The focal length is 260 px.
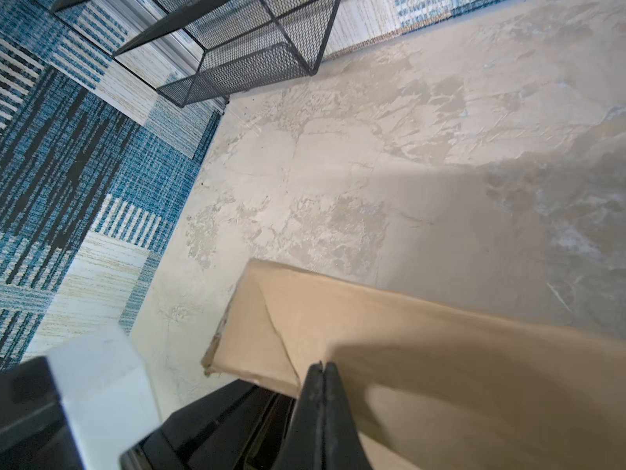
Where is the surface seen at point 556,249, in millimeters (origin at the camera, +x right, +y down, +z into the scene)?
(176, 10, 184)

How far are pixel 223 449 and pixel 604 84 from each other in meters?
0.350

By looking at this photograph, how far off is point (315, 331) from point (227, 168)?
0.441m

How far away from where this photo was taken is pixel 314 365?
91mm

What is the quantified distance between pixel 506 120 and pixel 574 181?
7.7 centimetres

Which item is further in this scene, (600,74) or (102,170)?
(102,170)

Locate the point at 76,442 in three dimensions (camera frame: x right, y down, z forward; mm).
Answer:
(-65, 53, 75)

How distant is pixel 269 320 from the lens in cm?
11.2

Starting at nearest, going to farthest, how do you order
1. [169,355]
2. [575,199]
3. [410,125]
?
1. [575,199]
2. [410,125]
3. [169,355]

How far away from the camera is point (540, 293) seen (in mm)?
182

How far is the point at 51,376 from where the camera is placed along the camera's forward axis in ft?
0.265

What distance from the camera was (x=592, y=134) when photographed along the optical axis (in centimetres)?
19.4

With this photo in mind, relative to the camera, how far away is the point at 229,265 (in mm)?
389

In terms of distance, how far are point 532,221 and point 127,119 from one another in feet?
2.128

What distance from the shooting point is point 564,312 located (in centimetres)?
17.1

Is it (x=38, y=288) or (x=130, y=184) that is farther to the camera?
(x=130, y=184)

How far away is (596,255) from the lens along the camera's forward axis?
17.1cm
